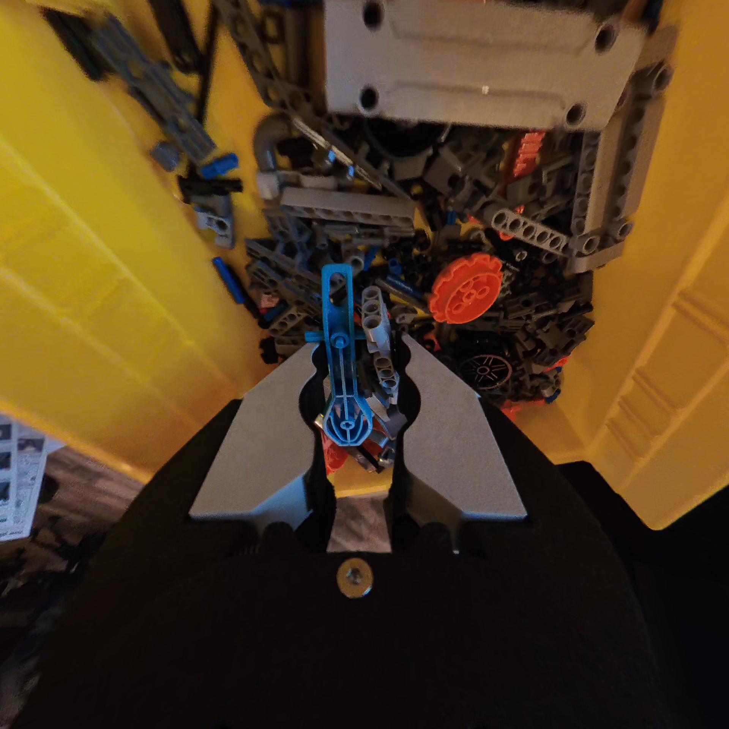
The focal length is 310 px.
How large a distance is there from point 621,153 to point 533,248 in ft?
0.140

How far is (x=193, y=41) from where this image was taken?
0.096 meters

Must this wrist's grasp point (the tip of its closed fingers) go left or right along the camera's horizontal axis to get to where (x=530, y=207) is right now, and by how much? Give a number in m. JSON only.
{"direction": "right", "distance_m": 0.073}

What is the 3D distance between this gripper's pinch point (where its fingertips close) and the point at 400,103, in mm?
89

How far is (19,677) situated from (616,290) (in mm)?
3281

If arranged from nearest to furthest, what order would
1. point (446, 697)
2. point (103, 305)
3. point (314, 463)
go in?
point (446, 697)
point (314, 463)
point (103, 305)

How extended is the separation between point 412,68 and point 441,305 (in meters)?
0.089

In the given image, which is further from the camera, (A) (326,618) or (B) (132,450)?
(B) (132,450)

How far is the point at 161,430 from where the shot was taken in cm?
11.0

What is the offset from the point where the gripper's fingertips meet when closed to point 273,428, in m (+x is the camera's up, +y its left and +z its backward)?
(-0.032, 0.024, 0.069)

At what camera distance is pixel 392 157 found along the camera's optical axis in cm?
10.4

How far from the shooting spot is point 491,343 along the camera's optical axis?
176mm

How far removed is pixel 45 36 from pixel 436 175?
0.417 feet

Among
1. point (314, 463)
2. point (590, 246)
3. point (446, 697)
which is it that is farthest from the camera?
point (590, 246)

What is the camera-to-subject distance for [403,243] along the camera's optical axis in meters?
0.144

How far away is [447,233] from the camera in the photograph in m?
0.144

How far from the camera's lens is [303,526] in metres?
0.173

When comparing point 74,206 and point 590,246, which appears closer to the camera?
point 74,206

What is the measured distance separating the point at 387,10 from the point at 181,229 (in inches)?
4.13

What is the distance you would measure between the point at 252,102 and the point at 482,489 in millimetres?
145

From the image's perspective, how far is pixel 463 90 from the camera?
88 mm

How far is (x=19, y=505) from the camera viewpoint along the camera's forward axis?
75.0cm

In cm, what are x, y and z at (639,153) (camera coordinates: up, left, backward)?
(7.6, -9.9, -11.1)

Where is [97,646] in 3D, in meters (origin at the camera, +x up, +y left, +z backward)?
(-0.043, 0.040, -0.046)

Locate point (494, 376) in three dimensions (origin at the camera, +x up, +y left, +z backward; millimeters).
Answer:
(-7, -78, -183)

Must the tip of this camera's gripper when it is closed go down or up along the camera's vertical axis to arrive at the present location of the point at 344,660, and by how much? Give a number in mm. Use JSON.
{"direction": "down", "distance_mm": 55}

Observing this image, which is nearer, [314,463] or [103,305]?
[314,463]
